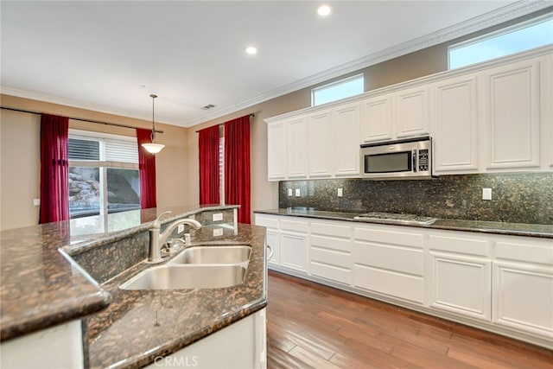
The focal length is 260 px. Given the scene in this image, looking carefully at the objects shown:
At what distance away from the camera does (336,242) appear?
10.4 ft

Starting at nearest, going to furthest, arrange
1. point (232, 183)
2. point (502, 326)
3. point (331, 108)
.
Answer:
1. point (502, 326)
2. point (331, 108)
3. point (232, 183)

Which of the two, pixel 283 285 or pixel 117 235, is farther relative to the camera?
pixel 283 285

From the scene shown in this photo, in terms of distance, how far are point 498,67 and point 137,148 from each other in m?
5.96

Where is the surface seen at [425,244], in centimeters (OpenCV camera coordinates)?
(144, 58, 250)

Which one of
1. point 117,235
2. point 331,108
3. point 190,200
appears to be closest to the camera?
point 117,235

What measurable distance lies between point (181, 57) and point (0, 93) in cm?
321

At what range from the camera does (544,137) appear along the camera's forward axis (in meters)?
2.14

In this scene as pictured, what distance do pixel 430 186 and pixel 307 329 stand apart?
2.07 meters

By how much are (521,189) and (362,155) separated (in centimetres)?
151

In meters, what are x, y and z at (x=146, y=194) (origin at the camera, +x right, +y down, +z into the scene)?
(-2.80, 0.22, 5.58)

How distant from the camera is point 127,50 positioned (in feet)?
10.2

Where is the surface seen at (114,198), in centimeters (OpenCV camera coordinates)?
(-334, 28, 533)

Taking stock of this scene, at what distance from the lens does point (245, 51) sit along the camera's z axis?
3.18 meters

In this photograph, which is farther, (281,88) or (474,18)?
(281,88)

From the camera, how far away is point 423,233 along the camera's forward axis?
2.52 metres

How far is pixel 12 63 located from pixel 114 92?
1.24 meters

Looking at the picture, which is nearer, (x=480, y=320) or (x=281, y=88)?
(x=480, y=320)

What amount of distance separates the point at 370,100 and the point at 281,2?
1.48 metres

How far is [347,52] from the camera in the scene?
3205 mm

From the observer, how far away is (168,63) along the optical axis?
3447 mm

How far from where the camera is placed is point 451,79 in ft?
8.43

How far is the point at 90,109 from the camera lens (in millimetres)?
4984
